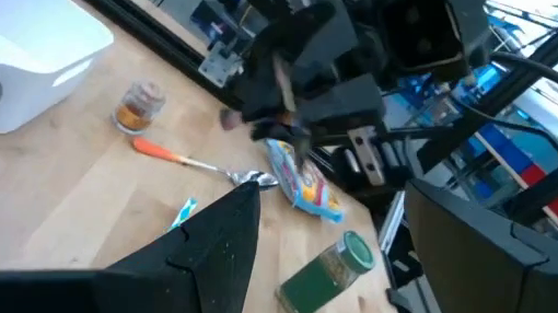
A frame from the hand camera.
Looking at the image, how far left or right of the fingertips is the orange-handled utensil @ (169, 154)? In millimeters, please.
left: 164 millimetres
If we only count the gripper's forward direction, how far is the orange-handled utensil @ (169, 154) from the fingertips? In millimeters, please.
288 millimetres
